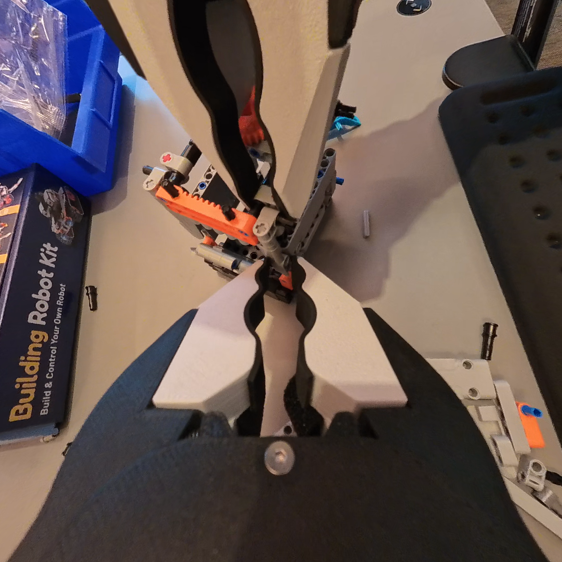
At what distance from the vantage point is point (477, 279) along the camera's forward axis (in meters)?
0.178

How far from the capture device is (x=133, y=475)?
46 millimetres

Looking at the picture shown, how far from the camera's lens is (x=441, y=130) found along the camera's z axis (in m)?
0.224

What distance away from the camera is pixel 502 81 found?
0.204m

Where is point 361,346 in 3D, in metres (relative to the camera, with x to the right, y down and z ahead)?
(0.026, 0.021, 0.078)

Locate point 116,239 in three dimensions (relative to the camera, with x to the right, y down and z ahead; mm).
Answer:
(-170, -42, 256)

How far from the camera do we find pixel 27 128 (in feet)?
0.647

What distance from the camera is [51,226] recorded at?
0.742 ft

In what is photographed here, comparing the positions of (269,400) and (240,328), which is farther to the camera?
(269,400)

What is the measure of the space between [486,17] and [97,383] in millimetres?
509

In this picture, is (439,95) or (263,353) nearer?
(263,353)

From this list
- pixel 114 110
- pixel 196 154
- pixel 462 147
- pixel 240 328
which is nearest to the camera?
pixel 240 328

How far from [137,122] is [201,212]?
0.951ft

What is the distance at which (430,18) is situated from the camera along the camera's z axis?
27.0 cm

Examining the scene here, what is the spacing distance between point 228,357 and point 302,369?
0.073ft

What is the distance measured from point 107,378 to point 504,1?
2.126m

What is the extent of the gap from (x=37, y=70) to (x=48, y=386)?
318 millimetres

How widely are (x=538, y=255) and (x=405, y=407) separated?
0.171 m

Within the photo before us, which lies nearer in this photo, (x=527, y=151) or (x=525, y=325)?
(x=525, y=325)

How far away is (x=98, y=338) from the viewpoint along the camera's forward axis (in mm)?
222

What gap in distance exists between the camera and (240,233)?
115mm

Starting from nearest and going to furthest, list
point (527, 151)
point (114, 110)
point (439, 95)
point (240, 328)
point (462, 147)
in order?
point (240, 328)
point (527, 151)
point (462, 147)
point (439, 95)
point (114, 110)

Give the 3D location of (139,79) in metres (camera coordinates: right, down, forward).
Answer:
(-0.190, -0.270, 0.340)
